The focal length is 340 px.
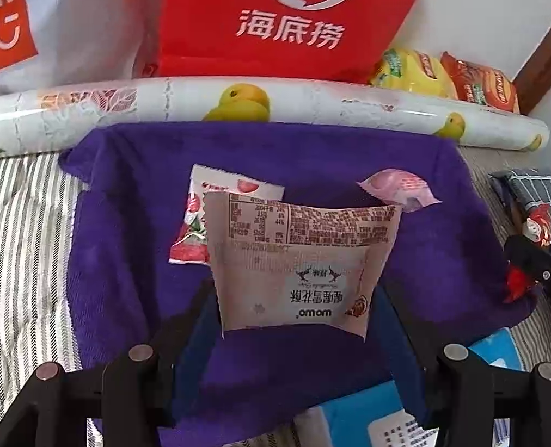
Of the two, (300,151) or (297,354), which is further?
(300,151)

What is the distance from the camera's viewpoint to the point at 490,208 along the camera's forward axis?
1.153 feet

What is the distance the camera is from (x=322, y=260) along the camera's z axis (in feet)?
0.357

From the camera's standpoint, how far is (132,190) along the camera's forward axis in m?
0.221

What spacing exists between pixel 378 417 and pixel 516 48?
68.0cm

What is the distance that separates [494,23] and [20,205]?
0.686m

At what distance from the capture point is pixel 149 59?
0.274 metres

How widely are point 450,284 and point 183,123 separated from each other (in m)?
0.261

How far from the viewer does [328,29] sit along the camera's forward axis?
0.854ft

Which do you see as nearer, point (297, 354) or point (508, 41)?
point (297, 354)

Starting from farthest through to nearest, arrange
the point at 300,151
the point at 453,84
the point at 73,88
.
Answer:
the point at 453,84, the point at 300,151, the point at 73,88

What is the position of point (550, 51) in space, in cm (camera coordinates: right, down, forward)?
(54.8, -33.9, 43.2)

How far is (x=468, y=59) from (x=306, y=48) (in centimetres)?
39.3

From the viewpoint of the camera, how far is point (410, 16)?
0.380 meters

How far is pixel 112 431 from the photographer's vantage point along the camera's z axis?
0.162 feet

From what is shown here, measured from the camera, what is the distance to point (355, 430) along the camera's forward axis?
5.42 inches

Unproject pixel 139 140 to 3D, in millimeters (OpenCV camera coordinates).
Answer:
(-101, -59, 227)
